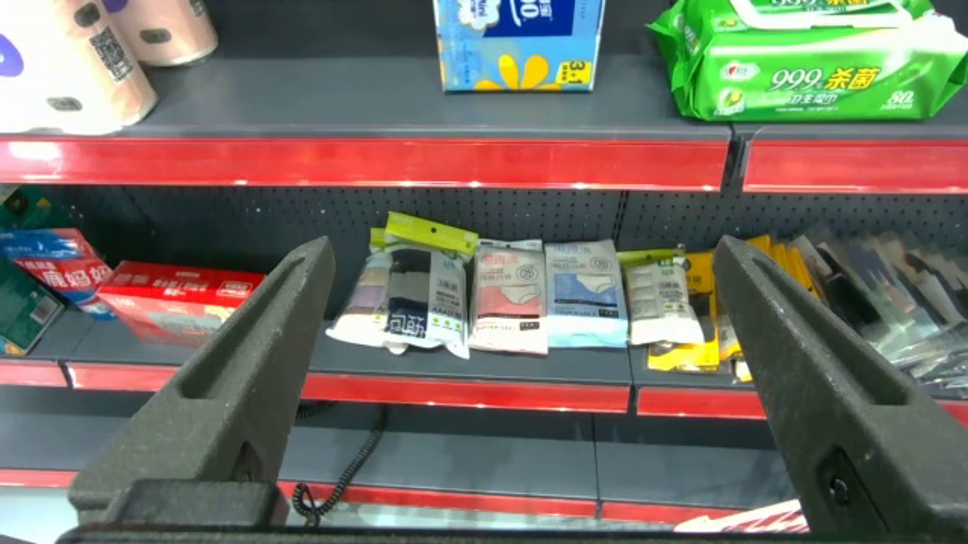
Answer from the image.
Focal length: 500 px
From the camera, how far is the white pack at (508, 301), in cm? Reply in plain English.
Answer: The estimated depth of the white pack at (508, 301) from the camera is 78 cm.
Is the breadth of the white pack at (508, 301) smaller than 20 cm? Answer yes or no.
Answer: Yes
